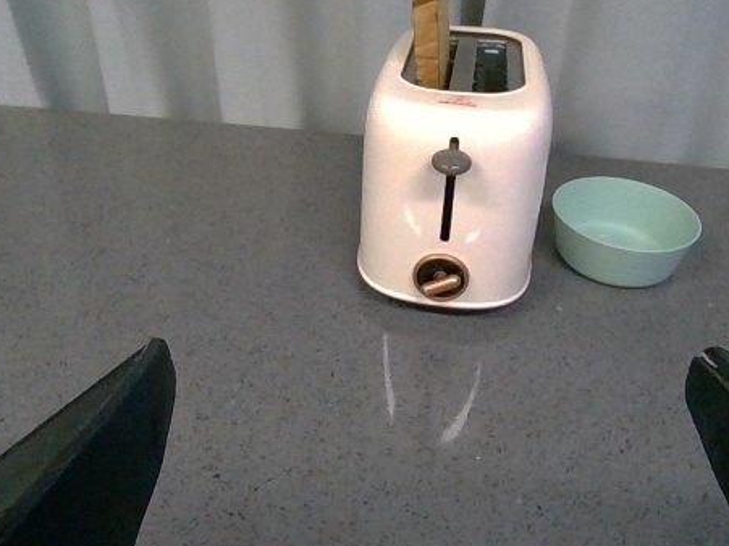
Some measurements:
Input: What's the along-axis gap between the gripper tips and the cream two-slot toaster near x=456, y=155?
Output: 28.0 centimetres
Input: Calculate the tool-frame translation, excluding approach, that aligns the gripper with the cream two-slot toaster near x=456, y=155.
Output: 4.5 centimetres right / 8.6 centimetres down
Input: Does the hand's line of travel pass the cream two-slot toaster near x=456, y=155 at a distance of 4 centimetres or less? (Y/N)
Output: N
